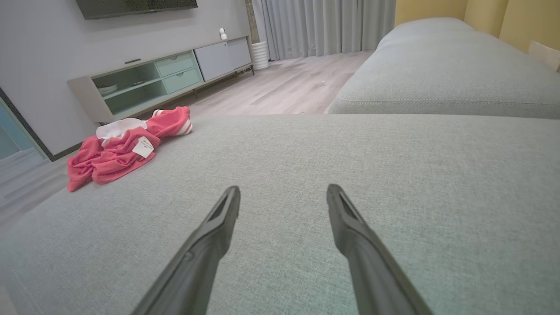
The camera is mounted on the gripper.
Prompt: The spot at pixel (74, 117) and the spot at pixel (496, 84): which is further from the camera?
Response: the spot at pixel (74, 117)

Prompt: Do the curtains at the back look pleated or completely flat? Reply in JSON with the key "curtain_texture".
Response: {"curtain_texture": "pleated"}

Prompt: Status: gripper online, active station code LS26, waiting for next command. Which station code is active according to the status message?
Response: The active station code is LS26.

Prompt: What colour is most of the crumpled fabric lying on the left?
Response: Most of the crumpled fabric is a pinkish red.

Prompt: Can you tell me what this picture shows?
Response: A two-fingered gripper reaches over a grey upholstered surface with crumpled pinkish-red and white fabric on it, in a room with a low cabinet, a wall-mounted screen and grey curtains.

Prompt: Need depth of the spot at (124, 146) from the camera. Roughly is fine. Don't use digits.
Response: thirty-seven centimetres

